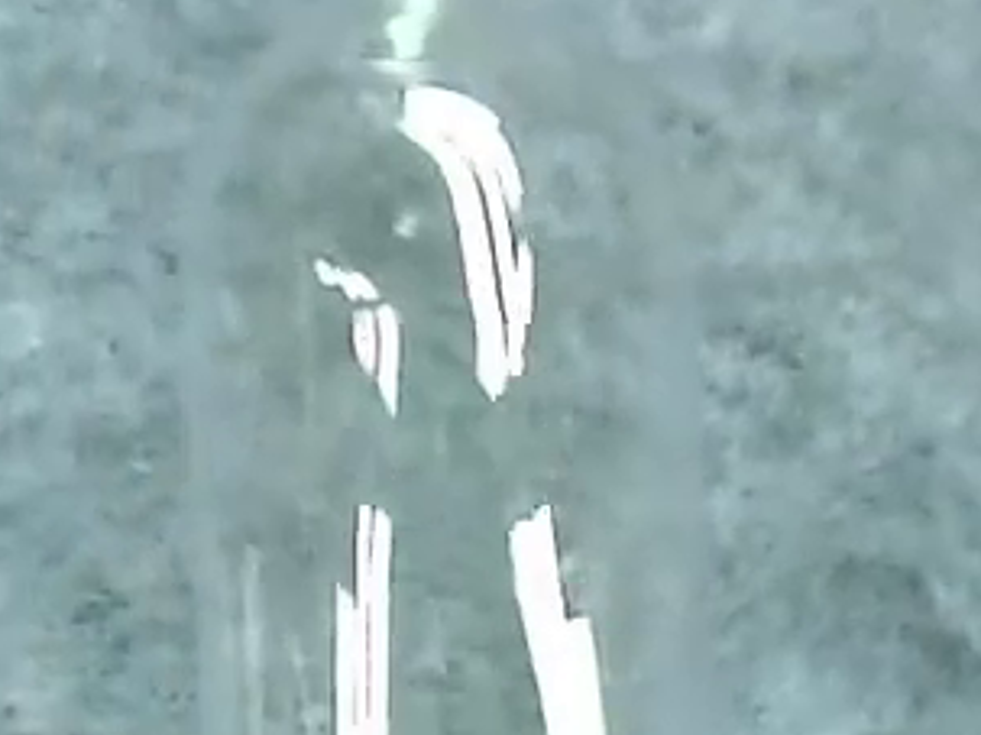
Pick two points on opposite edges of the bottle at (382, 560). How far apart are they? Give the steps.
Actual size ~ 4.9 cm
Edge pixels: (191, 568), (708, 547)
Size in the image = sqrt((708 - 191)**2 + (568 - 547)**2) = 517 px
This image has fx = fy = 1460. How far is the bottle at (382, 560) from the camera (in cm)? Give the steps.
Depth = focal length * actual size / size in the image = 1460 * 4.9 / 517 = 13.8 cm
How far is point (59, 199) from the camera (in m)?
0.149
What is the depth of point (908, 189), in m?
0.139
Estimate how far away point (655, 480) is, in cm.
13.4
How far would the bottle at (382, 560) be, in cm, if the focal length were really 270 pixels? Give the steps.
Depth = focal length * actual size / size in the image = 270 * 4.9 / 517 = 2.6 cm
